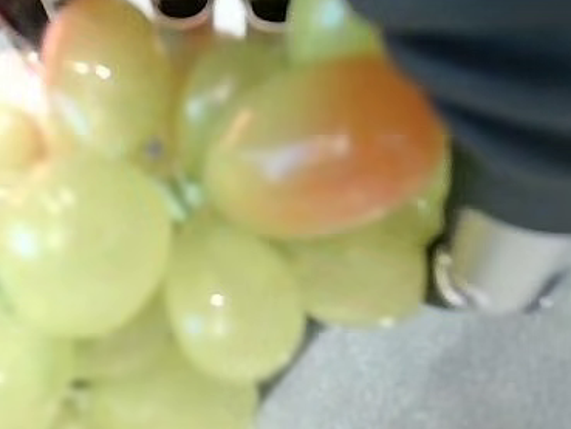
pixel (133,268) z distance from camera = 74 millimeters
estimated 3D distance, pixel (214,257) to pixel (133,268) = 14 millimeters
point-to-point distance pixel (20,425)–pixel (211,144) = 55 millimeters
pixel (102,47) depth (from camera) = 83 millimeters
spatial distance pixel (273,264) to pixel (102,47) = 48 millimeters
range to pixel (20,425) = 70 millimeters
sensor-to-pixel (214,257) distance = 81 millimeters
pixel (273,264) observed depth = 84 millimeters
